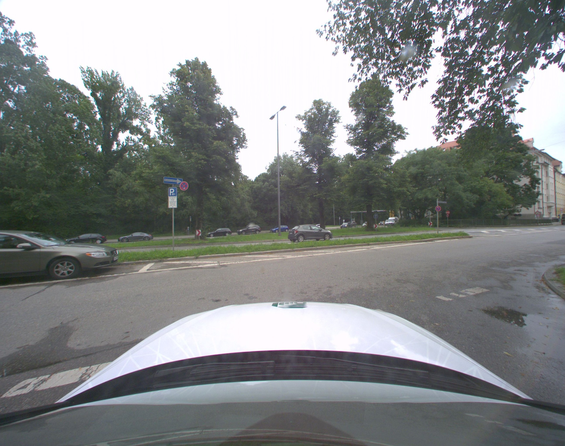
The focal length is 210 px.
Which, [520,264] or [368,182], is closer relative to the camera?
[520,264]

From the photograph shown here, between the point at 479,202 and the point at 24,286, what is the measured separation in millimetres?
56238

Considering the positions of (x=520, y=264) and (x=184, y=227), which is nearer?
(x=520, y=264)

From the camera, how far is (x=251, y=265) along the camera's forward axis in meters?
7.60

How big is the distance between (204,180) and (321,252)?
14.2m

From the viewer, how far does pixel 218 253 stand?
32.6ft

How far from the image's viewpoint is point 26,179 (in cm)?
2779

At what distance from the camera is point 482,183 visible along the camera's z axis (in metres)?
36.1

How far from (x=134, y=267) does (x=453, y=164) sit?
41.3 ft

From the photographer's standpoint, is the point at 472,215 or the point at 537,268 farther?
the point at 472,215

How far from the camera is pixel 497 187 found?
36651 mm

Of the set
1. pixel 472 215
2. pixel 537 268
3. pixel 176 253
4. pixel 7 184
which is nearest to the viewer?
pixel 537 268

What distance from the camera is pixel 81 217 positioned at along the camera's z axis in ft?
138

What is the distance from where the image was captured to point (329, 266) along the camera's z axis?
24.0ft

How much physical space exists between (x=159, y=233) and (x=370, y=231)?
3819cm

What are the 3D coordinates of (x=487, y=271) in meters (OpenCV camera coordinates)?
(5.88, 1.44, 6.17)

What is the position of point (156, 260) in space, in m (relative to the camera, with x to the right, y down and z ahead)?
(-5.40, 1.58, 8.79)

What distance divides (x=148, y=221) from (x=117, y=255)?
49.8 meters

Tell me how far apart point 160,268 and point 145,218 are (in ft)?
134

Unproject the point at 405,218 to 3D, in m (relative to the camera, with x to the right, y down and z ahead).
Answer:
(24.53, -0.60, 43.63)

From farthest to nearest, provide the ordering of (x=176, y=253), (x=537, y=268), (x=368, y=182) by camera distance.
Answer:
(x=368, y=182) → (x=176, y=253) → (x=537, y=268)

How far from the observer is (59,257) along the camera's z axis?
644 centimetres

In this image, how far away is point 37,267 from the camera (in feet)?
19.9
